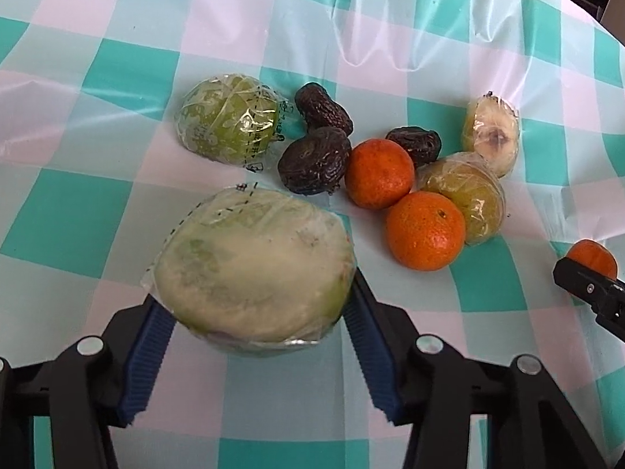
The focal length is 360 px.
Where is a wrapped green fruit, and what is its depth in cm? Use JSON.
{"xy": [229, 125], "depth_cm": 18.5}
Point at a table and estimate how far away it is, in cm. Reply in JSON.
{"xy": [79, 213], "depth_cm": 15.8}
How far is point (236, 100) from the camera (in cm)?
18.6
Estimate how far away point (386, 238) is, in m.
0.179
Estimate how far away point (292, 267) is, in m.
0.098
